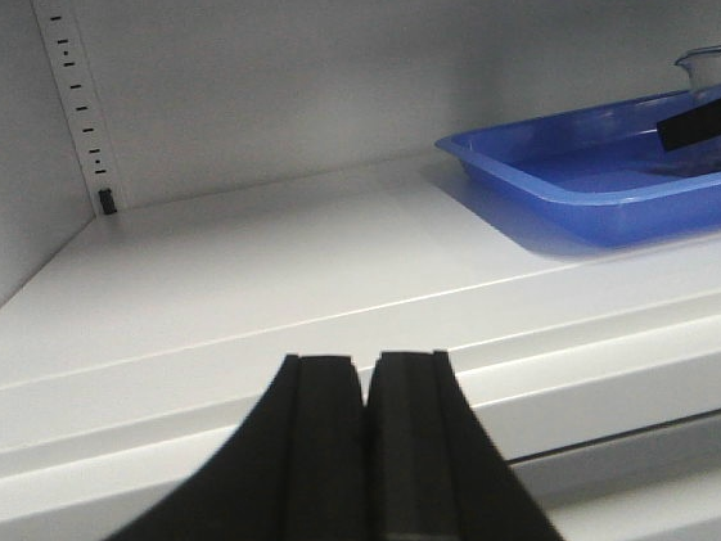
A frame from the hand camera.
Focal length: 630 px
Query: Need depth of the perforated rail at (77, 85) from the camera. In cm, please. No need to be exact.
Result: 56 cm.
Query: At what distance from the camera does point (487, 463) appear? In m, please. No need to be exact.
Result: 0.08 m.
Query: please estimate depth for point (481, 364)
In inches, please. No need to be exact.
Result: 9 in.
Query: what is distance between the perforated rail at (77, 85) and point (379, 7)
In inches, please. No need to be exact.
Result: 11 in.
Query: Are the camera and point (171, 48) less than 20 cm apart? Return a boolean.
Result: False
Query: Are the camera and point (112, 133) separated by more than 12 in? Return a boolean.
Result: True
